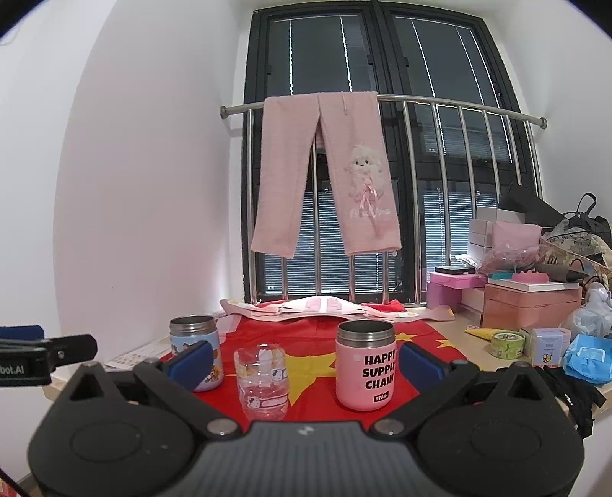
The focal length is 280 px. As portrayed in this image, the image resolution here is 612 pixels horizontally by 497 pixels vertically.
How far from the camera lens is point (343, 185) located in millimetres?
1011

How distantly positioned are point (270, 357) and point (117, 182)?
1.769ft

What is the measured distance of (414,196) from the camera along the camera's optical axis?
1055 mm

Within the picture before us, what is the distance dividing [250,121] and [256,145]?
0.115 meters

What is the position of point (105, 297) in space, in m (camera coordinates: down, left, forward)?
(0.051, 0.446, 0.501)

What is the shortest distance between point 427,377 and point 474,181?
1.257 m

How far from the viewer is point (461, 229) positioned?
3.504ft

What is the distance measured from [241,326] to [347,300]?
504 millimetres

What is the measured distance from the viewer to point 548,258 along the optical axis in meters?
0.652

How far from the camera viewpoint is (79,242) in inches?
16.60

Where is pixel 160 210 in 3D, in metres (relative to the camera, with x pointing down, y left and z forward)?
(-0.184, 0.428, 0.718)

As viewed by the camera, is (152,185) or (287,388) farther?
(152,185)

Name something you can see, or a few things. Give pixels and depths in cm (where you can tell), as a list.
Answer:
- pink cup (365, 365): 34.0 cm
- table (474, 340): 60.3 cm
- clear cup (262, 382)
- red flag cloth (306, 337): 73.2 cm

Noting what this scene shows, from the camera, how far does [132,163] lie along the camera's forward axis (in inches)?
22.49

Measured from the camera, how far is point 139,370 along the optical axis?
7.7 centimetres

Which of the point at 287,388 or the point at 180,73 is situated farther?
the point at 180,73

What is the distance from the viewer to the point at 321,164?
3.613 ft
